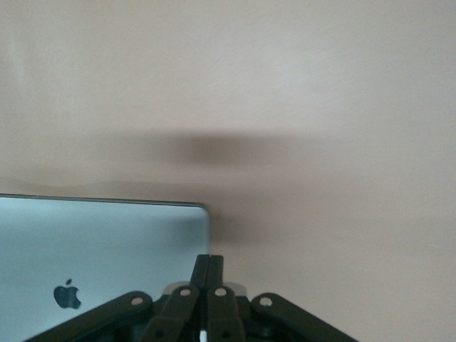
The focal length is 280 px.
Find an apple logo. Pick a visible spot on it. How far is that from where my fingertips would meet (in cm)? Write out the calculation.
Where the fingertips would meet: pixel (211, 272), depth ≈ 16.4 cm
Apple logo: pixel (65, 296), depth ≈ 28.6 cm
Ahead = object depth - fingertip depth = 28.6 - 16.4 = 12.2 cm
Right of the fingertips ≈ -16.1 cm
Down from the fingertips ≈ 7.0 cm
Distance = √(ahead² + right² + down²) = √(12.2² + (-16.1)² + 7.0²) = 21.4 cm
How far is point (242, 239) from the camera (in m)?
0.275
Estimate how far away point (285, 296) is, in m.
0.285
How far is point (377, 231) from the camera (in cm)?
26.6
